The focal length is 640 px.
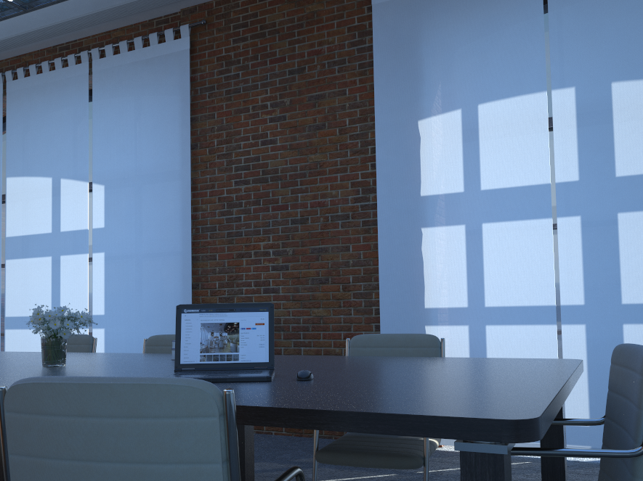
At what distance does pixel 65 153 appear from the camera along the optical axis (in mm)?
6697

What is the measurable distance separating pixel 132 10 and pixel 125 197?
180cm

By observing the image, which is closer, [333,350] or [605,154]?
[605,154]

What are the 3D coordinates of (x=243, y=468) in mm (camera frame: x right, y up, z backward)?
(-426, -1250, -3460)

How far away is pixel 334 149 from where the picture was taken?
18.0ft

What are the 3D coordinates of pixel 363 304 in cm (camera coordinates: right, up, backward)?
(34, -52, -524)

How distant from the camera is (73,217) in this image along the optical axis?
6.58 m

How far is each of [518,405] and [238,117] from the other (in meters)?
4.77

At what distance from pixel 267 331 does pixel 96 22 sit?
5149mm

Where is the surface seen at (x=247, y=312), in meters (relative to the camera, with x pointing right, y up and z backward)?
(-0.30, -0.29, -2.55)

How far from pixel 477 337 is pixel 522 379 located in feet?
8.67

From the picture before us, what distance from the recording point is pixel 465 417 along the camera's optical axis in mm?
1408

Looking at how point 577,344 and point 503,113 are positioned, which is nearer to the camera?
point 577,344

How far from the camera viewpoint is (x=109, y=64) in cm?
654

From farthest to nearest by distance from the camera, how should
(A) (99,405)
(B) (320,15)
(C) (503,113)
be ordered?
(B) (320,15) → (C) (503,113) → (A) (99,405)

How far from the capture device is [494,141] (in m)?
4.85

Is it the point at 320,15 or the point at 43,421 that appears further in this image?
the point at 320,15

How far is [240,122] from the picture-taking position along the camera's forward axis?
19.4 feet

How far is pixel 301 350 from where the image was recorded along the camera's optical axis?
5.43 metres

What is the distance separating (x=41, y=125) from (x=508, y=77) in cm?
482

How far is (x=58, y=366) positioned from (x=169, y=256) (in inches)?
118

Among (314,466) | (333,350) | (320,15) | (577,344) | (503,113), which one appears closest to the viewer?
(314,466)

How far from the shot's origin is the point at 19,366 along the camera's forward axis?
3.15 meters
